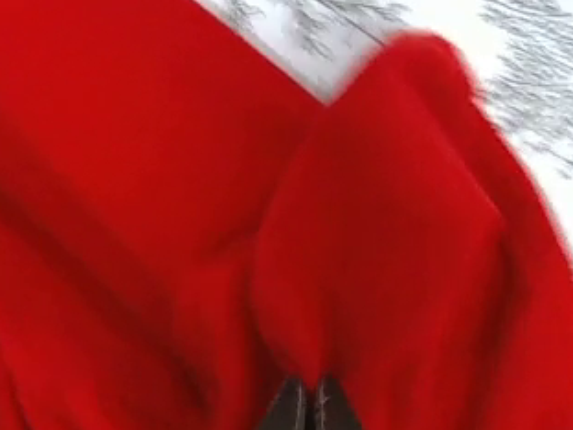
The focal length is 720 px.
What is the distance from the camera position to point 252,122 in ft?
0.610

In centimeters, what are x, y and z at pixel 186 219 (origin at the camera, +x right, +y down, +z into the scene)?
(-2.5, 0.1, 18.4)

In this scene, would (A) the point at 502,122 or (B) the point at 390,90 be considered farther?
(A) the point at 502,122

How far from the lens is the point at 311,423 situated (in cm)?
11.4

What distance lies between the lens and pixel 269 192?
0.184 metres

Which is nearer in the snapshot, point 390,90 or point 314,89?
point 390,90

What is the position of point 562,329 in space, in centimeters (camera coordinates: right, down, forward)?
(6.6, 2.7, 16.7)

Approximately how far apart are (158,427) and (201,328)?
0.086ft

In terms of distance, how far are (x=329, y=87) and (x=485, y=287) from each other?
6.6 centimetres

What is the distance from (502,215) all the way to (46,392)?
117 mm

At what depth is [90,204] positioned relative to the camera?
0.601 feet

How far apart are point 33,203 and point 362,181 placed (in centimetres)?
8.2

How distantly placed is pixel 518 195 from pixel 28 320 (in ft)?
0.398

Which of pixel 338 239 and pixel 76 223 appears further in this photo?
pixel 76 223

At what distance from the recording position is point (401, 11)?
0.614ft

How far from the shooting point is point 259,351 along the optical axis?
167mm

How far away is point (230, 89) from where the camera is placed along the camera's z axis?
186 millimetres

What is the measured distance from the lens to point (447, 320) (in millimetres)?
153

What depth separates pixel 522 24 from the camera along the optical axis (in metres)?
0.184

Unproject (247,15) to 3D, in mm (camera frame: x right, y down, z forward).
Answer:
(-10, -51, 192)

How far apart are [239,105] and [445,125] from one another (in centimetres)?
5.1
